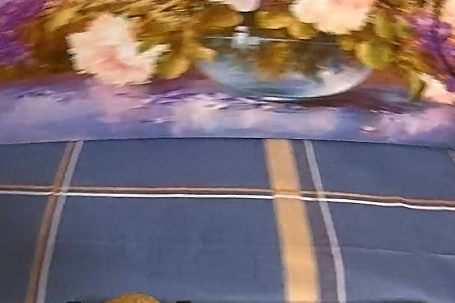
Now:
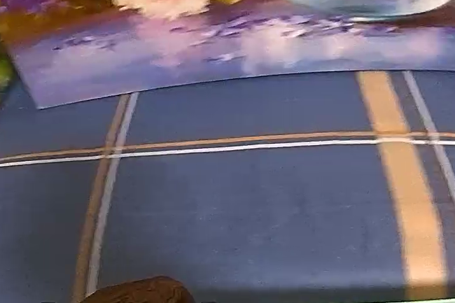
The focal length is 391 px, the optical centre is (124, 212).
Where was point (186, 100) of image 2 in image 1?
[122, 152]
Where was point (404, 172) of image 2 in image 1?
[292, 221]
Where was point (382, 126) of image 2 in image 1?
[279, 185]
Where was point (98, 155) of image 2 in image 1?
[48, 191]
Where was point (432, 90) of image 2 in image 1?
[326, 156]
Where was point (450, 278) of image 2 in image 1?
[322, 300]
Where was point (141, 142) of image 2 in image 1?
[84, 184]
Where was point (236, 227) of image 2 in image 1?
[155, 256]
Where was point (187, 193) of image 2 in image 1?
[118, 228]
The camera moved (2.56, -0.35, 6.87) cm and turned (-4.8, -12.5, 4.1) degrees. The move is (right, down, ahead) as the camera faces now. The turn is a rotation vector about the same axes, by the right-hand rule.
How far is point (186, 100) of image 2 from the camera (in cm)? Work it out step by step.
In image 1: (122, 152)
Lens distortion: too large to triangulate
Depth by eye ≈ 30.7 cm
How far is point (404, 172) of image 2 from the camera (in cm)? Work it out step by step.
In image 1: (292, 221)
Lens distortion: too large to triangulate
Depth by eye ≈ 20.3 cm
